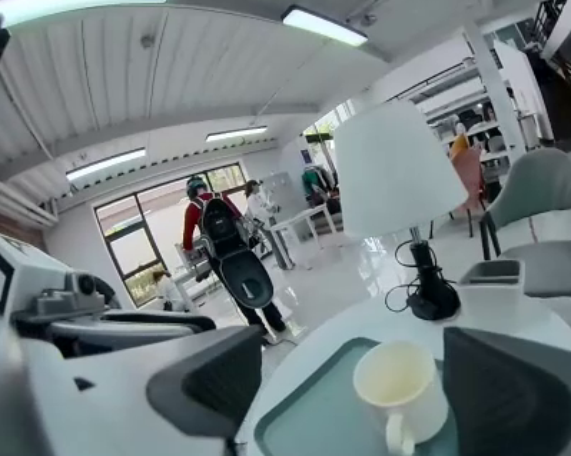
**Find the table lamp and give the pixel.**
(398, 173)

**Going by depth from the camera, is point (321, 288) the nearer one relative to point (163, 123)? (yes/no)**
Yes.

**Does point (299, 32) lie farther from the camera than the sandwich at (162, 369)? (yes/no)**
Not visible.

